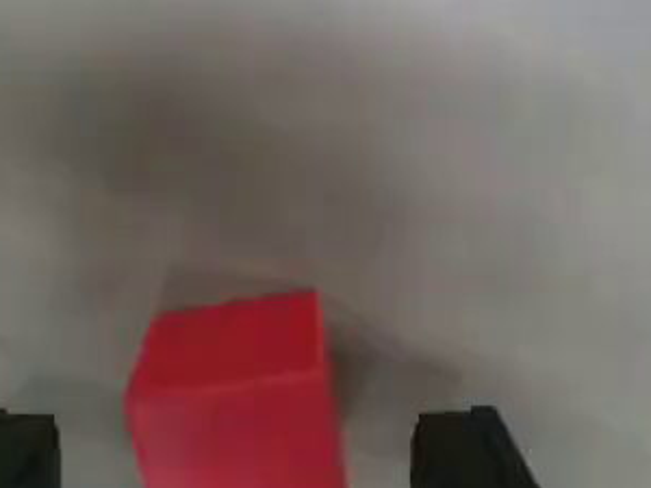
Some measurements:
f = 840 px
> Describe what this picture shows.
A blurry close-up shows a red block on a plain greyish surface, with a dark gripper finger on either side of it.
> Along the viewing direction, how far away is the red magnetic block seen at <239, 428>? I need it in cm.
14.3 cm
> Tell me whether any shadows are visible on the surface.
Yes, there are soft shadows on the surface.
